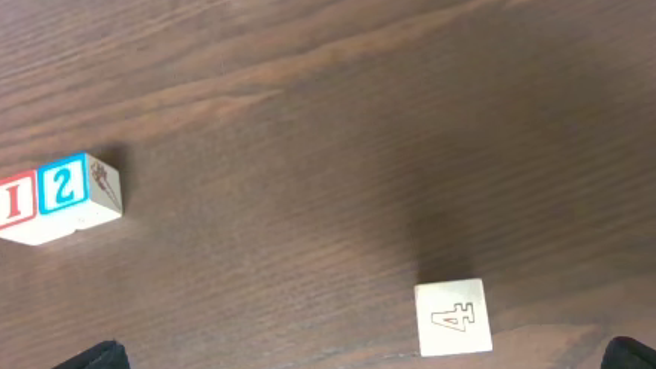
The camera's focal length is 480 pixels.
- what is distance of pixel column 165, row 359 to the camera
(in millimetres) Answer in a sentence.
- The distance between the lens and pixel column 165, row 359 is 253 millimeters.
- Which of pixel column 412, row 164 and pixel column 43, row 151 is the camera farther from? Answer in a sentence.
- Of pixel column 412, row 164 and pixel column 43, row 151, the one with the larger depth is pixel column 43, row 151.
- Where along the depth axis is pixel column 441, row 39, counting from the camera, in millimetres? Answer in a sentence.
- From where the picture was taken, pixel column 441, row 39 is about 279 millimeters away.
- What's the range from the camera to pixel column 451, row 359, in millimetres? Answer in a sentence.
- From where the picture was taken, pixel column 451, row 359 is about 222 millimeters away.
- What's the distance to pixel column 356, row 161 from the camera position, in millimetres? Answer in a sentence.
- The range from the camera to pixel column 356, row 161 is 266 millimeters.
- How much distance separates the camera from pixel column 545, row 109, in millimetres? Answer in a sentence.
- From the lens, pixel column 545, row 109 is about 251 millimeters away.
